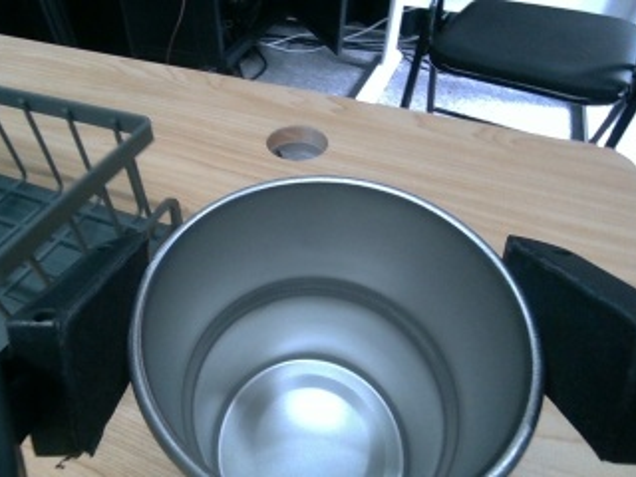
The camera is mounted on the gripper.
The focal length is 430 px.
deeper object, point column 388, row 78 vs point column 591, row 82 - point column 388, row 78
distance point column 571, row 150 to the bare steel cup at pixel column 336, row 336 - 321 mm
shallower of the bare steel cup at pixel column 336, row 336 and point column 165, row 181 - the bare steel cup at pixel column 336, row 336
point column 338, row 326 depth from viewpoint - 118 mm
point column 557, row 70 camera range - 824 mm
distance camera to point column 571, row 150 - 357 mm
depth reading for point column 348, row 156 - 341 mm
